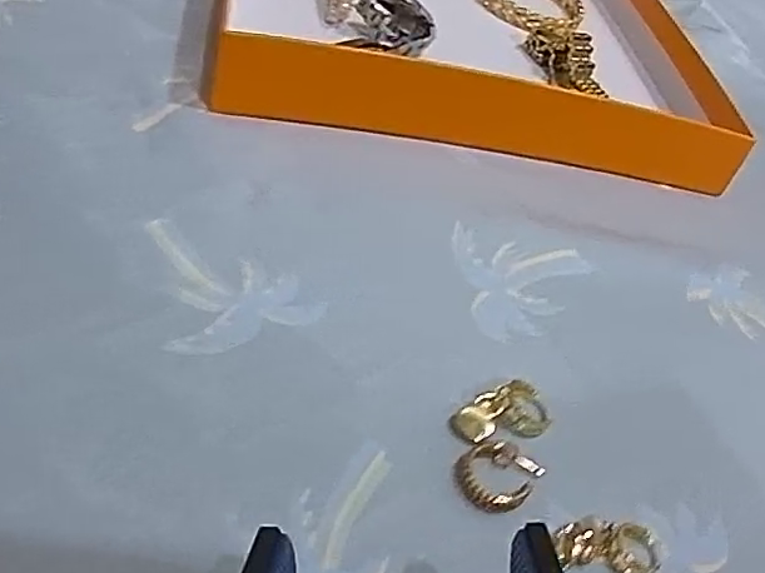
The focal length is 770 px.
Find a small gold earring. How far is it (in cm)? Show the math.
Position in the image: (500, 456)
Opposite edges: (463, 451), (524, 499)
Apparent size = √((524 - 463)² + (499 - 451)²) = 78 px
Physical size ≈ 1.8 cm
Distance from the camera = focal length × physical size / apparent size = 770 × 1.8 / 78 = 17.8 cm
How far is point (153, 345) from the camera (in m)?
0.177
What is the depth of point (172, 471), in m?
0.157
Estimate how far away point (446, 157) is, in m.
0.258
